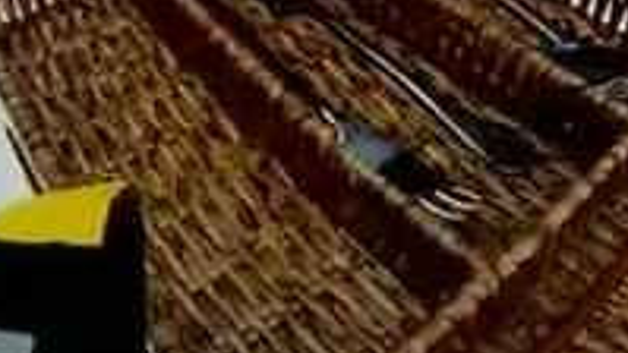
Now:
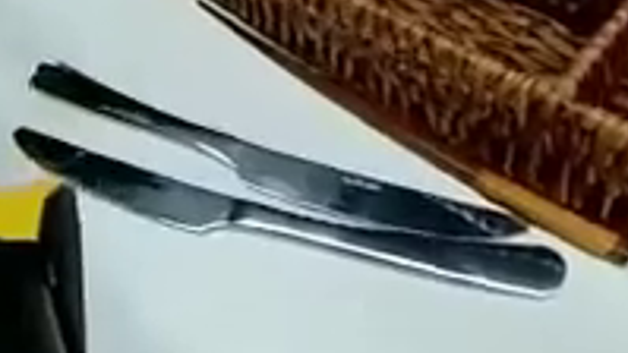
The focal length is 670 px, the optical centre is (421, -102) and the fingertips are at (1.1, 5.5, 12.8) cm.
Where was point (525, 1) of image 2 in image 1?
[353, 230]
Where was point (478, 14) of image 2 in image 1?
[292, 234]
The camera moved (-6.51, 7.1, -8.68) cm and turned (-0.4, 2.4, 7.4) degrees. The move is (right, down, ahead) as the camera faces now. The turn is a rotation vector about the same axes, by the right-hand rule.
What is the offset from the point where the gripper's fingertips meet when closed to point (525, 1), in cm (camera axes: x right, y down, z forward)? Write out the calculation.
In image 1: (353, 230)
Lens distortion: too large to triangulate
Depth by eye: about 29.9 cm
Right of the camera = (x - centre x) * depth / focal length = (525 - 421) * 29.9 / 670 = 4.6 cm
Down from the camera = (y - centre y) * depth / focal length = (1 - (-102)) * 29.9 / 670 = 4.6 cm
Offset = (right, down, depth) - fingertips = (4.6, 4.6, 29.9) - (1.1, 5.5, 12.8) = (3.5, -0.9, 17.1) cm
Between the fingers? no
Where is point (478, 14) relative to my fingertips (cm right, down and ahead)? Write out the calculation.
In image 1: (292, 234)
Lens distortion: too large to triangulate
Depth by eye: about 29.9 cm
Right of the camera = (x - centre x) * depth / focal length = (478 - 421) * 29.9 / 670 = 2.5 cm
Down from the camera = (y - centre y) * depth / focal length = (14 - (-102)) * 29.9 / 670 = 5.2 cm
Offset = (right, down, depth) - fingertips = (2.5, 5.2, 29.9) - (1.1, 5.5, 12.8) = (1.4, -0.3, 17.1) cm
Between the fingers? no
